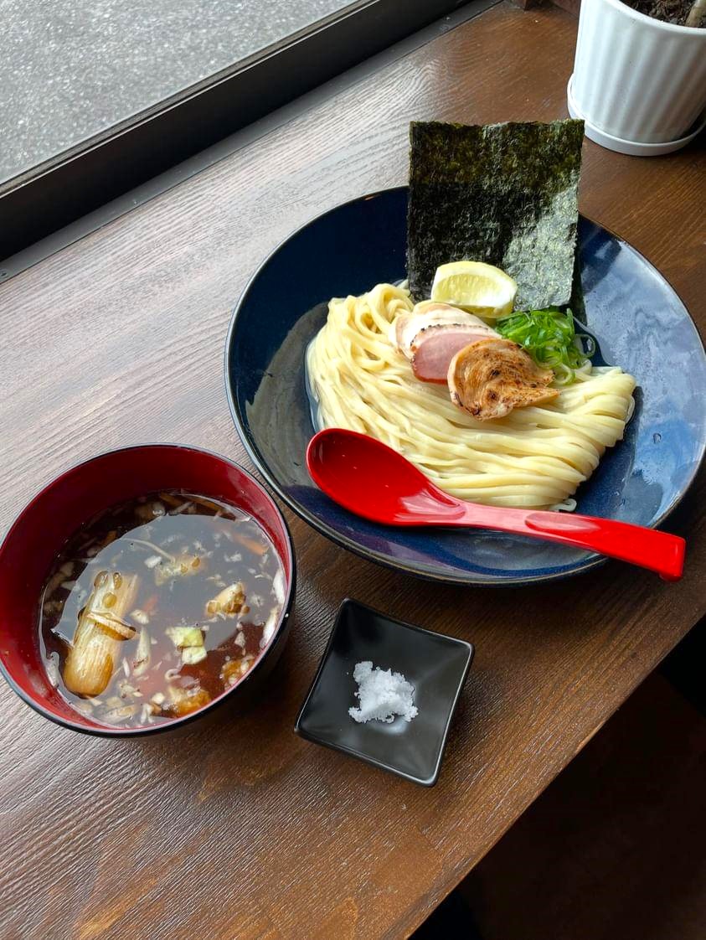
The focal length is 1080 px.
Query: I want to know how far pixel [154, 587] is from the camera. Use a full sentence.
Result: In this image, the depth of pixel [154, 587] is roughly 468 millimeters.
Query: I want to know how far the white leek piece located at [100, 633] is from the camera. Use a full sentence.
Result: In this image, the depth of the white leek piece located at [100, 633] is roughly 458 millimeters.
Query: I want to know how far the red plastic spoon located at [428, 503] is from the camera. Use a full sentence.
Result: In this image, the depth of the red plastic spoon located at [428, 503] is roughly 506 millimeters.
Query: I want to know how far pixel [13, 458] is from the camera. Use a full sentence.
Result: In this image, the depth of pixel [13, 458] is roughly 546 millimeters.
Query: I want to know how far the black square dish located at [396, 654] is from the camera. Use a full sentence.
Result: In this image, the depth of the black square dish located at [396, 654] is roughly 469 millimeters.
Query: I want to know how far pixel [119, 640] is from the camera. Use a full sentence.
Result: In this image, the depth of pixel [119, 640] is roughly 458 millimeters.
